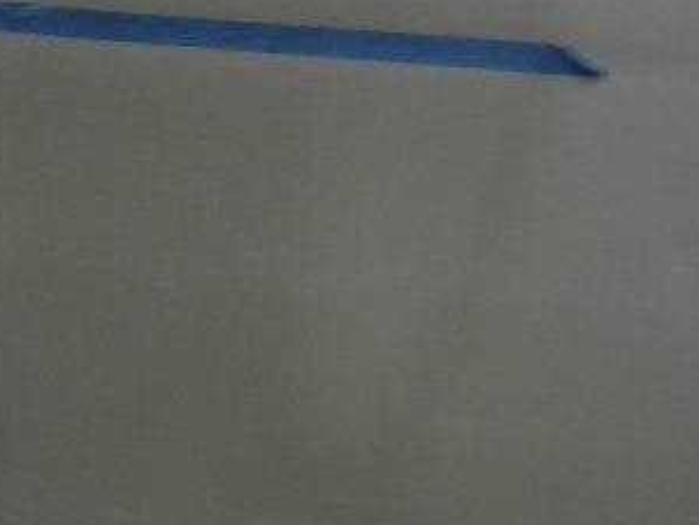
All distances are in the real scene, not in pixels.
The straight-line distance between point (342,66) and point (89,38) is 8.4 cm.
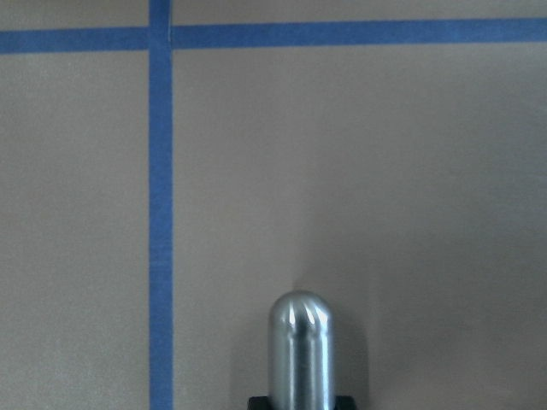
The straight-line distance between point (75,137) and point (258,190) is 8.2 cm.
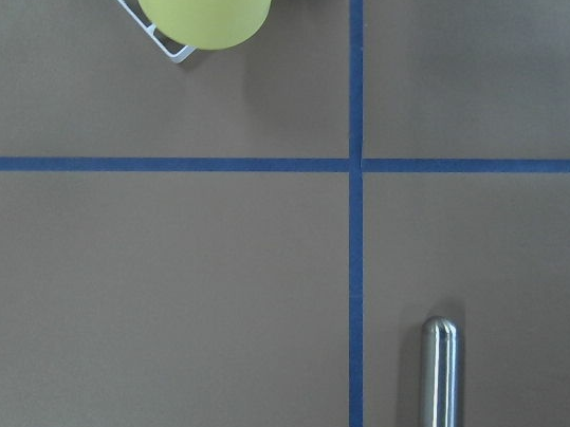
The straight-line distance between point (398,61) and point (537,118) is 10.9 cm.
